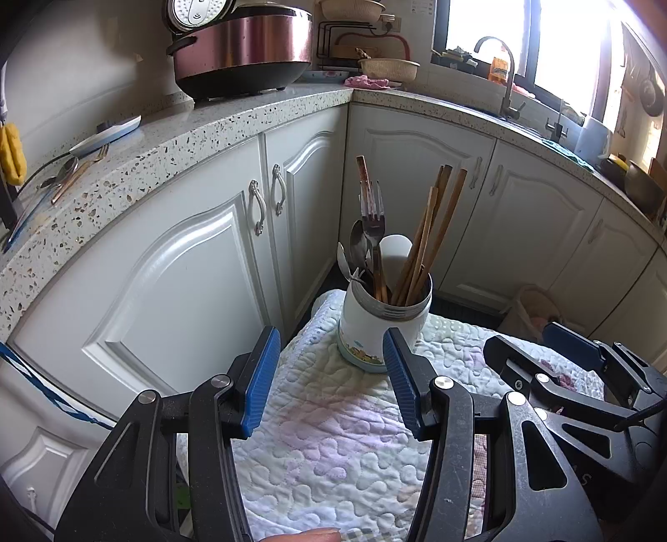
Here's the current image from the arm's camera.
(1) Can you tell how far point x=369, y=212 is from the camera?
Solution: 0.237 m
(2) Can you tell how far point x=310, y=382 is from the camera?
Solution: 0.297 m
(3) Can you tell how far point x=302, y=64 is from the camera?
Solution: 0.421 m
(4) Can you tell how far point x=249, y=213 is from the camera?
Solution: 0.415 m
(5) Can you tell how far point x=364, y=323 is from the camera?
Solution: 0.256 m
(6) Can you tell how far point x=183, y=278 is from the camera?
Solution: 0.311 m
